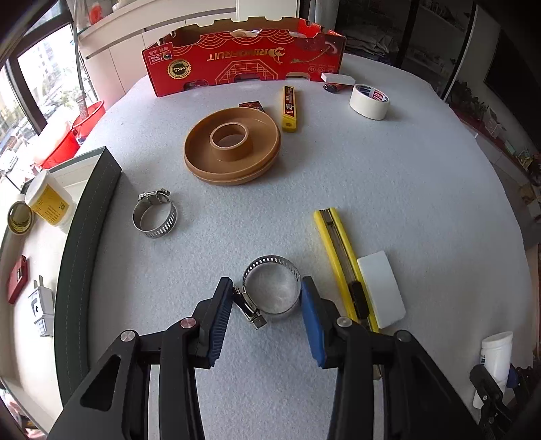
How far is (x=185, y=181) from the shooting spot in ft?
0.537

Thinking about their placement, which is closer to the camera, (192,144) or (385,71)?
(192,144)

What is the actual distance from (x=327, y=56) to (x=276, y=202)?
257mm

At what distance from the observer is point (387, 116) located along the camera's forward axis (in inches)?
8.78

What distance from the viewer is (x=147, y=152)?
7.20 inches

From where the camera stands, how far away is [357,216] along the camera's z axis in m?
0.151

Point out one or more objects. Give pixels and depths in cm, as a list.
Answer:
- dark-walled tray (88, 217): 12.3 cm
- steel hose clamp (271, 261): 12.8 cm
- yellow utility knife (342, 257): 12.9 cm
- white block (380, 288): 11.6 cm
- red carton (243, 64): 22.5 cm
- brown reel (232, 149): 15.2 cm

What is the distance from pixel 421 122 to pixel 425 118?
0.114ft

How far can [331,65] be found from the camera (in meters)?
0.231

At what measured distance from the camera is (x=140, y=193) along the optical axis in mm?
159

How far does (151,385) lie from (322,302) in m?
0.124

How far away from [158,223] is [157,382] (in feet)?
0.387

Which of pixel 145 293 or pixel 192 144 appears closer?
pixel 145 293

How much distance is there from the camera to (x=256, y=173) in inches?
5.95

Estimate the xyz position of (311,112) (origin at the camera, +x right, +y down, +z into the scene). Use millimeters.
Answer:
(55, -139, 212)

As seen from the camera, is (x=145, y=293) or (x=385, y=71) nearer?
(x=145, y=293)

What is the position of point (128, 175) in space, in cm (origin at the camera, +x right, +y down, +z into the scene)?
(-13.6, -5.6, 16.9)

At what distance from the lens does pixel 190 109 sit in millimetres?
217
